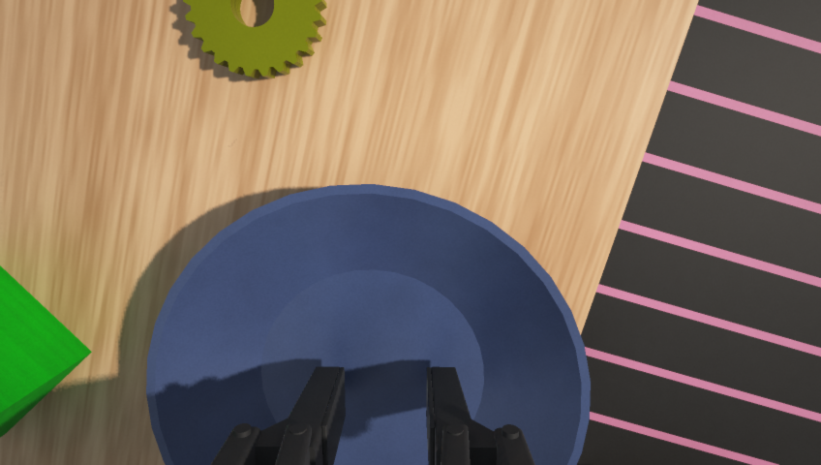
Relative to where the gripper currently aims, the gear at 258,43 lies 40 mm to the left and 120 mm up.
The arm's lateral step to align the jaws with the plate at 370,318 is 6 mm to the left.
Point 319,85 lies roughly 110 mm from the fingertips.
Pointing the fingers straight at point 736,94 calls for a shift of 120 mm to the right and 104 mm up.
Compared with the jaws, point 692,22 is off to the right.
Ignoring sideways offset, the gear at 258,43 is ahead of the fingertips along the approach axis by 5 mm.
